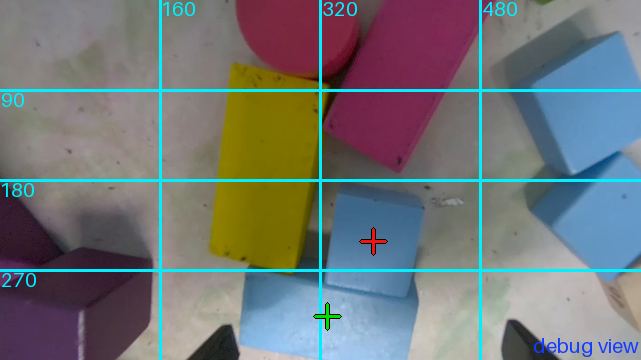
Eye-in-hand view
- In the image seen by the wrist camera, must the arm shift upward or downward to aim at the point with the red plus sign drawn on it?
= up
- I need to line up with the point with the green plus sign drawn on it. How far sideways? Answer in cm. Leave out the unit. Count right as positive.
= -1.3
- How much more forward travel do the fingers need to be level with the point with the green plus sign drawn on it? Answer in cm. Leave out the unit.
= 0.9
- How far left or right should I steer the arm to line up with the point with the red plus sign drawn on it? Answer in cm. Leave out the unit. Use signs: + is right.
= 0.3
